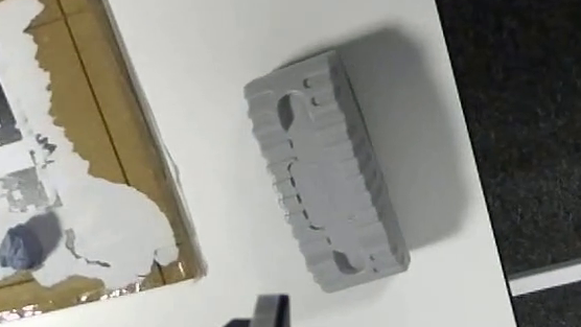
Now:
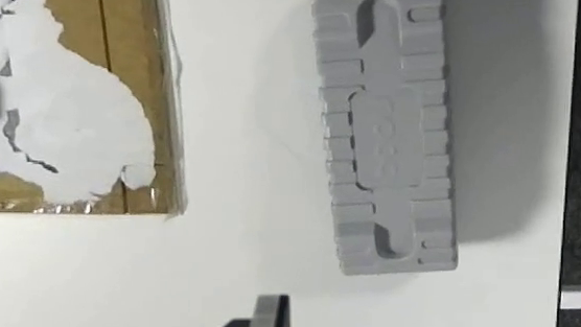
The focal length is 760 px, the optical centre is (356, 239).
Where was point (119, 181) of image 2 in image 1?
[154, 262]
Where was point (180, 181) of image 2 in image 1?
[197, 252]
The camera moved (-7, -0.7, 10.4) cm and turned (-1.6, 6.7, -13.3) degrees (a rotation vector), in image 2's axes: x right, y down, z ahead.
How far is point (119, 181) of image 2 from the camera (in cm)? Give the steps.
Same point in image 1: (154, 262)
Lens distortion: small
With the camera's turn undone = (154, 262) rotated by (1.6, -6.7, 13.3) degrees = (59, 182)
Disparity in x = 59 − 119 = -60 px
Pixels from centre = 59 − 356 = -297 px
Depth = (focal length × move right − pixels from centre × move ahead) / disparity = (760 × (-7) − (-297) × 10.4) / (-60) = (-5320 − (-3088.8)) / (-60) = -2231.2 / (-60) = 37.2 cm
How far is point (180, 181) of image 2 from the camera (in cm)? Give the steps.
Same point in image 1: (197, 252)
Lens distortion: small
With the camera's turn undone = (197, 252) rotated by (1.6, -6.7, 13.3) degrees = (106, 182)
Disparity in x = 106 − 180 = -74 px
Pixels from centre = 106 − 356 = -250 px
Depth = (focal length × move right − pixels from centre × move ahead) / disparity = (760 × (-7) − (-250) × 10.4) / (-74) = (-5320 − (-2600)) / (-74) = -2720 / (-74) = 36.8 cm
